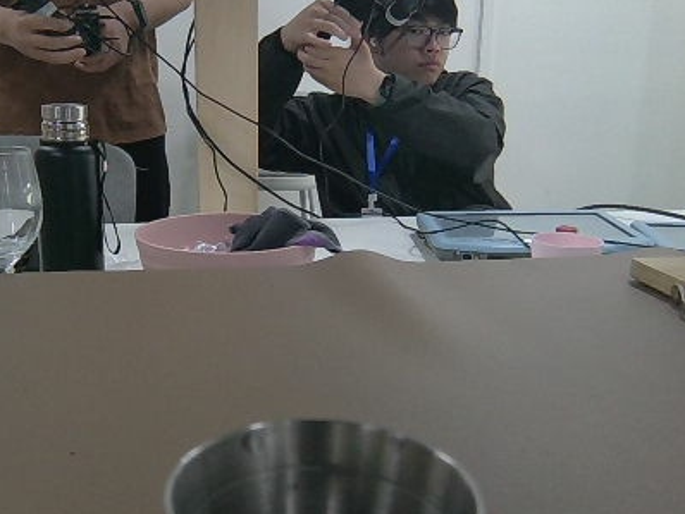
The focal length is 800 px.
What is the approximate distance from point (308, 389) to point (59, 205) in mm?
496

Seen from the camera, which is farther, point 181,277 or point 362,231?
point 362,231

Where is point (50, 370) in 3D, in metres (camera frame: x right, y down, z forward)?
(-0.169, 0.066, 0.451)

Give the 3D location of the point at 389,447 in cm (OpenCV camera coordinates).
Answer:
(0.8, 3.2, 13.6)

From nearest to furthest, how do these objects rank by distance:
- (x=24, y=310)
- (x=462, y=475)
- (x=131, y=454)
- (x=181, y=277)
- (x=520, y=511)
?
(x=462, y=475) < (x=520, y=511) < (x=131, y=454) < (x=24, y=310) < (x=181, y=277)

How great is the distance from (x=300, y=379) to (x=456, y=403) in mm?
87

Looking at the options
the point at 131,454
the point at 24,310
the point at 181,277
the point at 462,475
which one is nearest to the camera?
the point at 462,475

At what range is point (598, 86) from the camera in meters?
2.84

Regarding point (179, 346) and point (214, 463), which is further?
point (179, 346)

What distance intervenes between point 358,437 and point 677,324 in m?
0.49

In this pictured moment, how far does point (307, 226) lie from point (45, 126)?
0.30m

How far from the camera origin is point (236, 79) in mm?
1225

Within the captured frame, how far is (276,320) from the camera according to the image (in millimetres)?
550

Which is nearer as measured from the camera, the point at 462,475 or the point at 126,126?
the point at 462,475

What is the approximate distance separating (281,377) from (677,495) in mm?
206

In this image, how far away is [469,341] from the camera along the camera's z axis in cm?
52.7

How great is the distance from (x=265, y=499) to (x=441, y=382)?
1.076ft

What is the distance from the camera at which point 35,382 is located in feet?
1.42

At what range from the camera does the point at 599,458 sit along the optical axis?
0.38 meters

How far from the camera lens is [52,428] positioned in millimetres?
381

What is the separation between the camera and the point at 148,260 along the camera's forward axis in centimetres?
78.1

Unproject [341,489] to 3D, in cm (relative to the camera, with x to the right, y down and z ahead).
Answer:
(0.0, 4.1, 14.0)

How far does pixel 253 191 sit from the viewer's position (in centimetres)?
126.1
